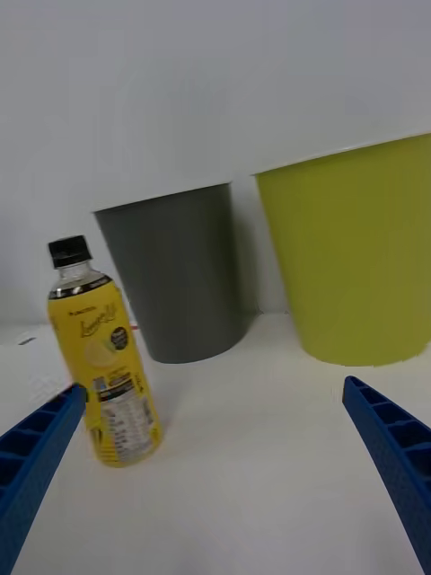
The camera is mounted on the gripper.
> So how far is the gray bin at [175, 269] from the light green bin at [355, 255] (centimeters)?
21.3 cm
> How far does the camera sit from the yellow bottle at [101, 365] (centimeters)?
28.9 cm
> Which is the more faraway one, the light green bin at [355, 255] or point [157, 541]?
the light green bin at [355, 255]
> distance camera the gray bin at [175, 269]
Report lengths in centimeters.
44.9 cm
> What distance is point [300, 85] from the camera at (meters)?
0.473 m
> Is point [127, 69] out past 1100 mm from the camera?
no
